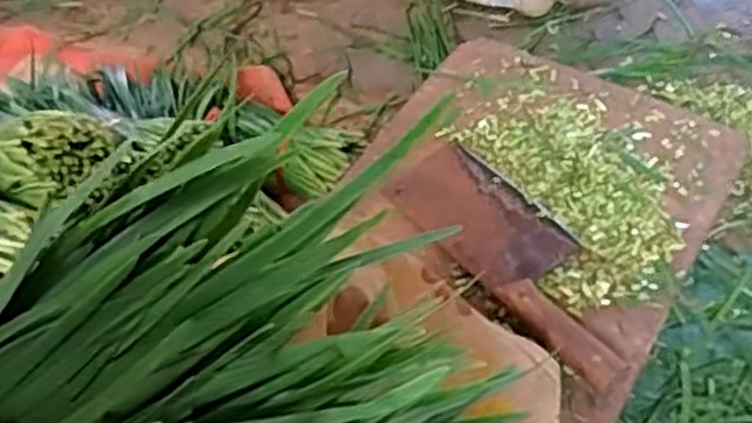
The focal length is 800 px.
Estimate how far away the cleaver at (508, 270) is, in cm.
72.1
